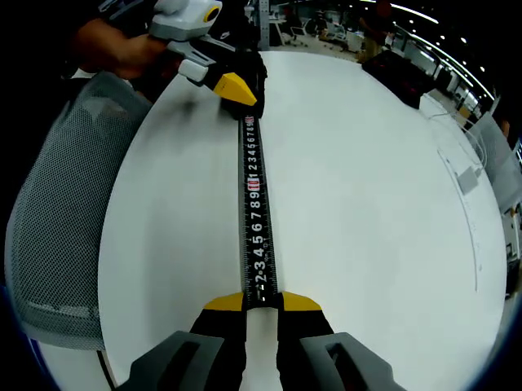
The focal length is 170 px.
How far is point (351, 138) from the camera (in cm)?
19.3
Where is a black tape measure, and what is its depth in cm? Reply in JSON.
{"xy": [259, 277], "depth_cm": 11.1}
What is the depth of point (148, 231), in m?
0.151
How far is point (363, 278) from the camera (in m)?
0.127
